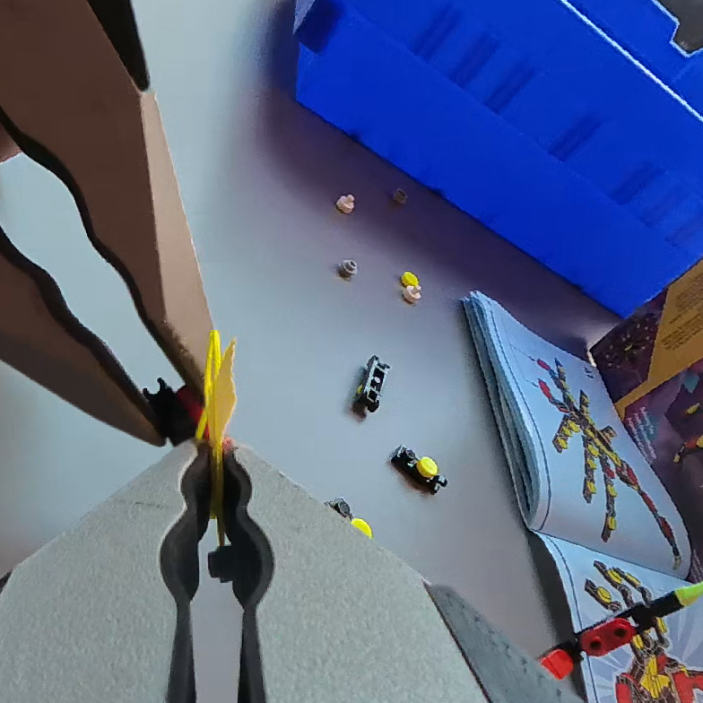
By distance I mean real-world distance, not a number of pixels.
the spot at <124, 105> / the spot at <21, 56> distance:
2 centimetres
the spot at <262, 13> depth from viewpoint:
46 centimetres
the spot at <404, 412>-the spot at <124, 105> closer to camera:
The spot at <124, 105>
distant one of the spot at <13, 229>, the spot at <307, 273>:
The spot at <307, 273>
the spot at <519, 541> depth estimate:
29 centimetres
